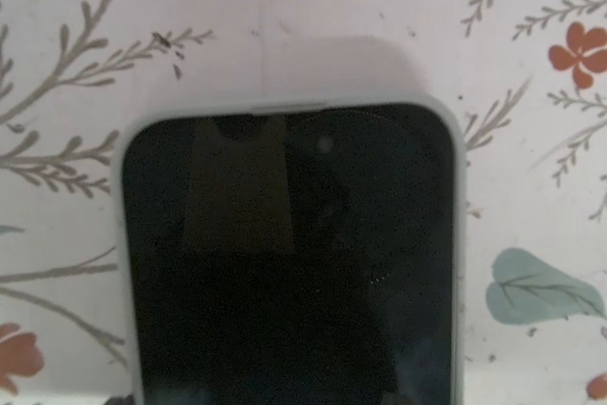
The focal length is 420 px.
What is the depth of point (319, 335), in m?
0.101
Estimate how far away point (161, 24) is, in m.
0.093
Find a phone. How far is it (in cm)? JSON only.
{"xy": [290, 214], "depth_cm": 9.6}
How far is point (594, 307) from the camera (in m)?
0.106
